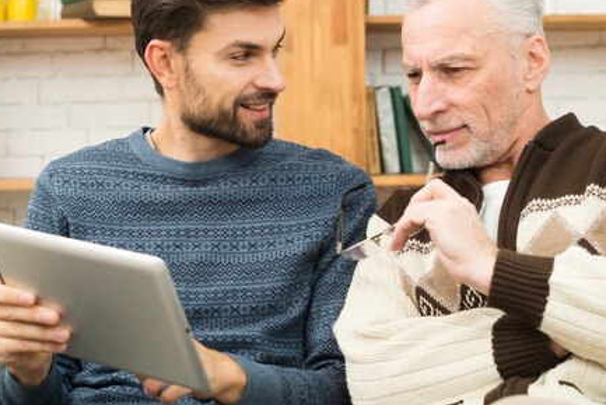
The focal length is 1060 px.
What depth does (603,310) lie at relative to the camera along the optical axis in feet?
4.32

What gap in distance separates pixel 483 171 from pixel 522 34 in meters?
0.23

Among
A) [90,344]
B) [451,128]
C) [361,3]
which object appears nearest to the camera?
[90,344]

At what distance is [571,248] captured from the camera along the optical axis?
1.42m

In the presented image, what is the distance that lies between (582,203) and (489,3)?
0.37 meters

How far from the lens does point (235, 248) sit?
176 cm

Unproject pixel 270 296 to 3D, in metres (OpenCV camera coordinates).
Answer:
(-0.05, 0.15, 1.73)

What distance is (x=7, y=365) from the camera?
1567mm

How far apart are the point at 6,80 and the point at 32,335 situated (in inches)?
85.4

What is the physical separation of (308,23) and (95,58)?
79cm

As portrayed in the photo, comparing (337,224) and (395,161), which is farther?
(395,161)

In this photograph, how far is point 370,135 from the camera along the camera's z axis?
3.13m

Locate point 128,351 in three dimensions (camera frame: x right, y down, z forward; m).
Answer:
(-0.22, 0.19, 1.35)

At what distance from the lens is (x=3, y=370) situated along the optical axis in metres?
1.72

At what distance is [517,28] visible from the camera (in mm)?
1710

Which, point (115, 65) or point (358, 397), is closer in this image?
point (358, 397)

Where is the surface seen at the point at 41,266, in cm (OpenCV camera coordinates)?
(-33, 8, 135)

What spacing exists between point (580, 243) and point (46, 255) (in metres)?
0.75

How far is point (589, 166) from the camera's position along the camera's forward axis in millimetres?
1575

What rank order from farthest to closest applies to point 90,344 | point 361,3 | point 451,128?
point 361,3 → point 451,128 → point 90,344

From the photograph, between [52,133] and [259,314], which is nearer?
[259,314]

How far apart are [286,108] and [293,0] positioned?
1.00 ft

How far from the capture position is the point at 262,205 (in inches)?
70.6
